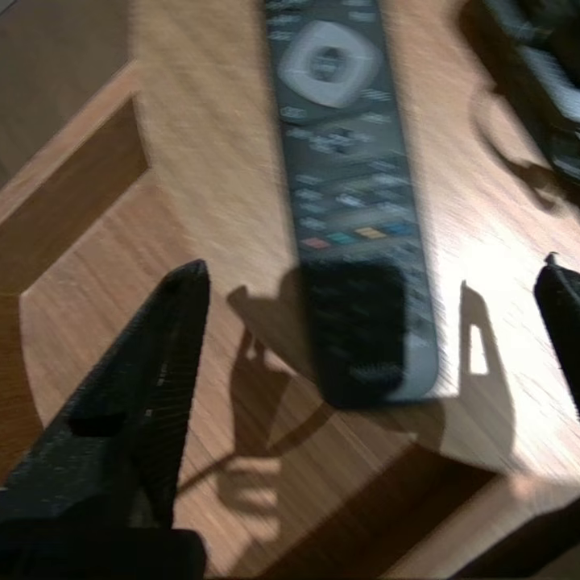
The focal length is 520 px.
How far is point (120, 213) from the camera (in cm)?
34.2
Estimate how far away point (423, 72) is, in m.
0.216
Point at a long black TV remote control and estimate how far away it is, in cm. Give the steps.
Location: (347, 171)
Edges: (291, 208), (413, 190)
Size in the image = √((413 - 291)² + (208 - 190)²) = 123 px
True size ≈ 4.6 cm
Distance = focal length × true size / size in the image = 520 × 4.6 / 123 = 19.4 cm
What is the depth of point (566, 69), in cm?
17.7
